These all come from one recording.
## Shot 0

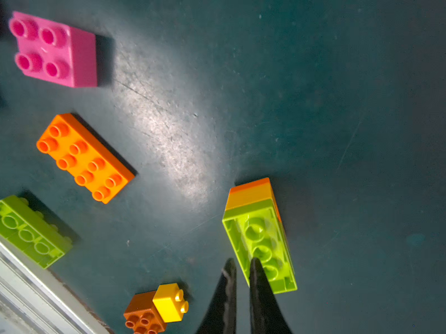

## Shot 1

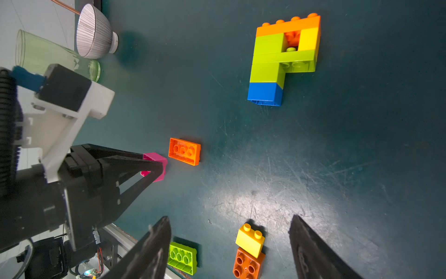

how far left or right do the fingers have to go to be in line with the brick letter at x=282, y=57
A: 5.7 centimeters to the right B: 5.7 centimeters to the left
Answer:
A
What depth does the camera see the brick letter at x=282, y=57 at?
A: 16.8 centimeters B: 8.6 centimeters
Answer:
A
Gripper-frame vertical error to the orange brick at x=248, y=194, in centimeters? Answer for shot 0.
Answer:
0.9 centimeters up
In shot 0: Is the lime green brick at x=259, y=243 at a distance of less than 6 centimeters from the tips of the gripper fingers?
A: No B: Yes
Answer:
B
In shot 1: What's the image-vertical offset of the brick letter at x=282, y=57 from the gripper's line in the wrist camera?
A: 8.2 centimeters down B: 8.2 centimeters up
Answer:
B
